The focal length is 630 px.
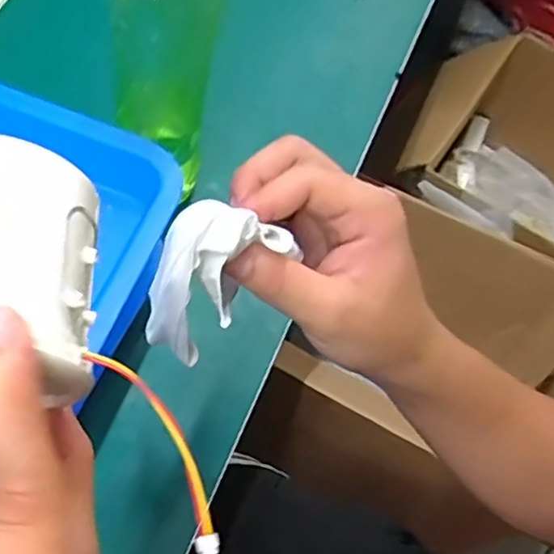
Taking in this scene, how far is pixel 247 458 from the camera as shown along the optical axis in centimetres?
64.2

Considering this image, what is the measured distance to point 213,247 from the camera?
0.263 metres

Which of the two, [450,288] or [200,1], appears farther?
[450,288]

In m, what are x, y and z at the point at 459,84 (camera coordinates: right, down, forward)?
(0.319, -0.332, 1.362)

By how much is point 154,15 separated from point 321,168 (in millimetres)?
168

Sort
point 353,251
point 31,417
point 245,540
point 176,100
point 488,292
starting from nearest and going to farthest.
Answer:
1. point 31,417
2. point 353,251
3. point 176,100
4. point 245,540
5. point 488,292

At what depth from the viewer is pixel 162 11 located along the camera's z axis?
0.394 m

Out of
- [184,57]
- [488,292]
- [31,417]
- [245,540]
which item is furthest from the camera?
[488,292]

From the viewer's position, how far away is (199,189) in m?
0.529

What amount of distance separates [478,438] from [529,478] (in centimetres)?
4.4

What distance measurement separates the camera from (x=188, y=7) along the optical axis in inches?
15.63

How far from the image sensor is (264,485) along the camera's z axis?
0.611m

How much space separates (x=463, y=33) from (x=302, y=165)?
115.2 centimetres

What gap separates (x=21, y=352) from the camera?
0.395 ft

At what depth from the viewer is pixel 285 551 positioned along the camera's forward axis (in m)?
0.569

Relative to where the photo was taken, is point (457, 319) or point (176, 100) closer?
point (176, 100)

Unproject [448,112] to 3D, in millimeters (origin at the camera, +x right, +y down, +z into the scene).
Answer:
(310, -292, 1393)

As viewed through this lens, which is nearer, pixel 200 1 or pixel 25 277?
pixel 25 277

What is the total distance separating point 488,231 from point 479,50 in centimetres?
46.9

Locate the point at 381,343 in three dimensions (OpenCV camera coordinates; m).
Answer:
(0.047, 0.034, 0.309)

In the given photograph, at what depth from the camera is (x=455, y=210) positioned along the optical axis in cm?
101.0

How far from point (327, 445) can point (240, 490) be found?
212 mm

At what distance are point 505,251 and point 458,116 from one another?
19.10 inches
